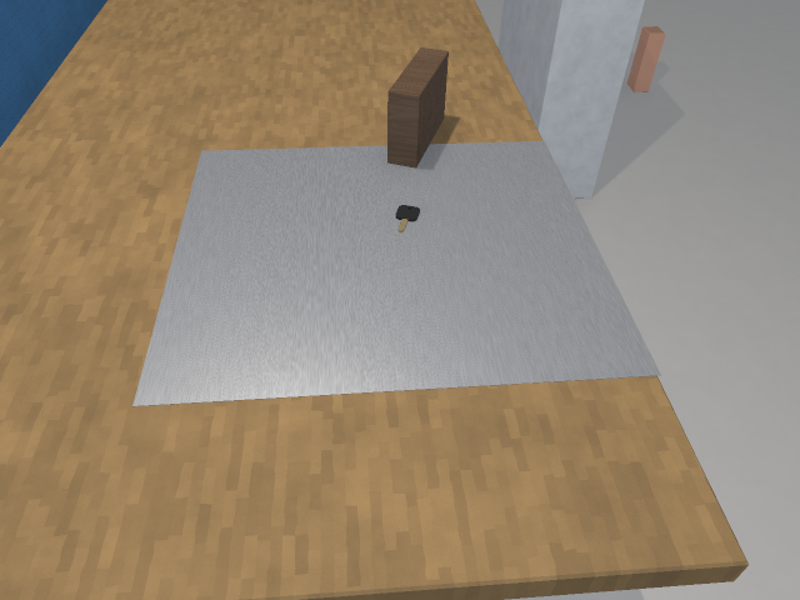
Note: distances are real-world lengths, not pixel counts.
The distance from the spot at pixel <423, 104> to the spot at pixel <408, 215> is 135 millimetres.
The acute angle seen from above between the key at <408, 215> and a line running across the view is 76°.
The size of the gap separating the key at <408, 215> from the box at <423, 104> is 79 millimetres.
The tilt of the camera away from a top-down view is 47°.
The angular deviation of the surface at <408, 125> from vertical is 0°.
